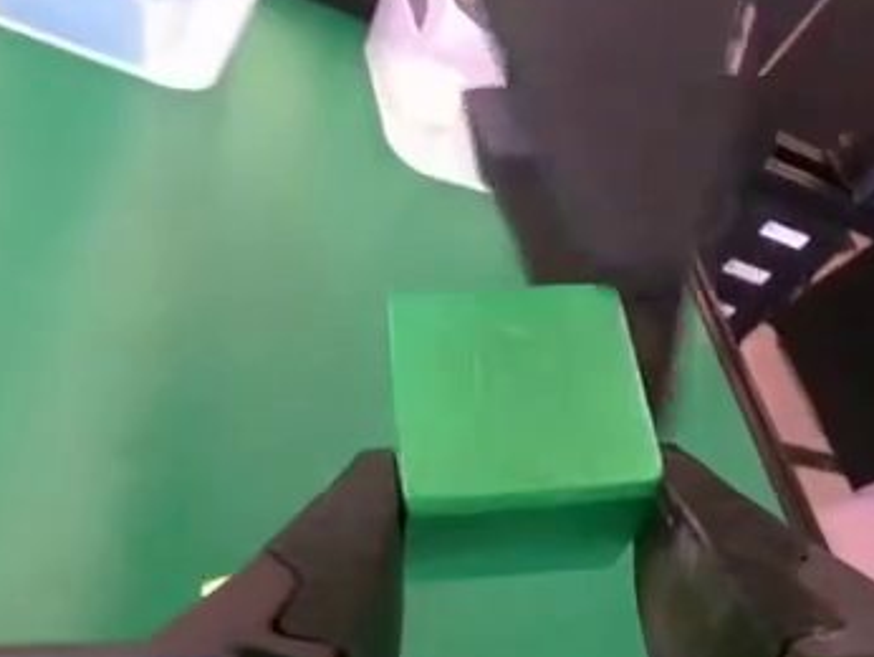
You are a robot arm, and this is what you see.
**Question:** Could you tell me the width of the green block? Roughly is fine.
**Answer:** 3cm.

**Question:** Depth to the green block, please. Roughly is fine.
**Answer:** 9cm.

